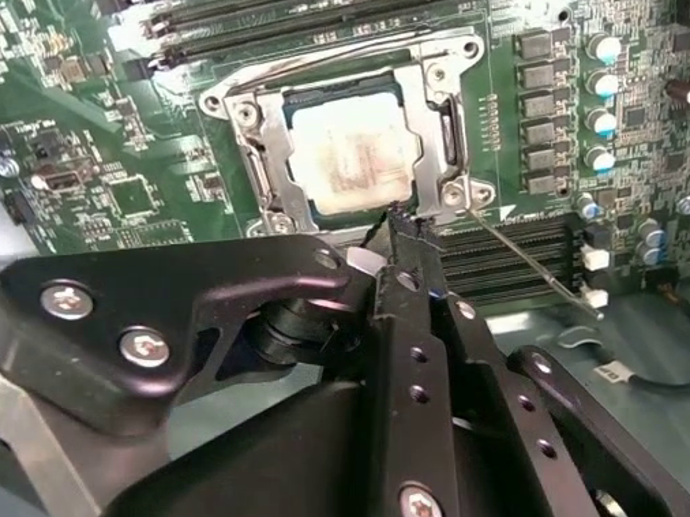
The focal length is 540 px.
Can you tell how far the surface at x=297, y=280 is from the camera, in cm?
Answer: about 10.4 cm
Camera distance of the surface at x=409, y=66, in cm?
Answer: about 18.6 cm
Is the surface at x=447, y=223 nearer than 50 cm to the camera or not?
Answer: yes
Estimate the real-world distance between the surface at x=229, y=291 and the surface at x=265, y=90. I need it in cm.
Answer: about 12.3 cm
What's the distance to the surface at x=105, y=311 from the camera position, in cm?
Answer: about 7.2 cm
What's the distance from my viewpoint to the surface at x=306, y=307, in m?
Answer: about 0.107 m
